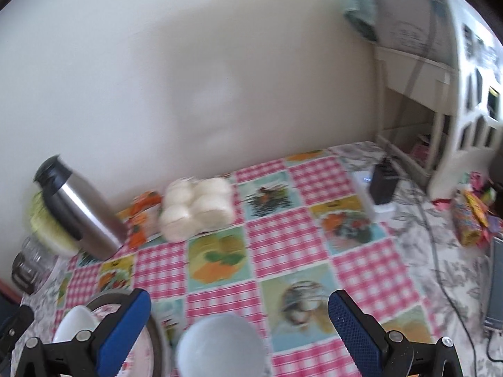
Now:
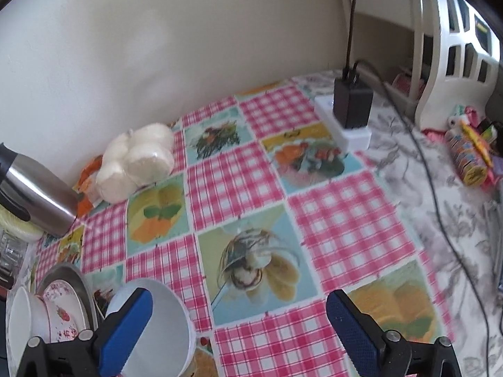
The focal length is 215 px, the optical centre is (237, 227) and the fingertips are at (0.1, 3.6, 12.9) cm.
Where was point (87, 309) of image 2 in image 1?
[153, 339]
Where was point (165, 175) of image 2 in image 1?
[225, 226]
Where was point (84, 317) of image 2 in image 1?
[151, 343]
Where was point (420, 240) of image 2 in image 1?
[424, 290]
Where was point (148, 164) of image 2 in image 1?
[216, 215]
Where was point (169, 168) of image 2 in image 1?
[229, 220]
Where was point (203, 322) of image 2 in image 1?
[264, 350]
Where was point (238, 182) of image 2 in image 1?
[292, 242]
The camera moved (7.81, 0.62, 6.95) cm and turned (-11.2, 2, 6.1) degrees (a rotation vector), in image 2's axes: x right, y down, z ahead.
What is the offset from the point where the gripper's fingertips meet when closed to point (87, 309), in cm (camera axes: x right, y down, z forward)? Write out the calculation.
Match in image 1: (153, 339)
Lens distortion: too large to triangulate
Estimated depth ≈ 20.7 cm
Right of the camera ≈ -18.9 cm
Down from the camera ≈ 10.4 cm
From the fingertips = (right, down, depth) − fingertips = (-18.9, 10.4, 20.7) − (0.1, 3.6, 12.9) = (-19.0, 6.8, 7.8) cm
Between the fingers? no
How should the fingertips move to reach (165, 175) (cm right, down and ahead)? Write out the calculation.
Match in image 1: (225, 226)
Lens distortion: too large to triangulate
Estimated depth ≈ 33.0 cm
Right of the camera ≈ -11.8 cm
Down from the camera ≈ -8.4 cm
From the fingertips = (right, down, depth) − fingertips = (-11.8, -8.4, 33.0) − (0.1, 3.6, 12.9) = (-11.9, -12.0, 20.1) cm
Between the fingers? no
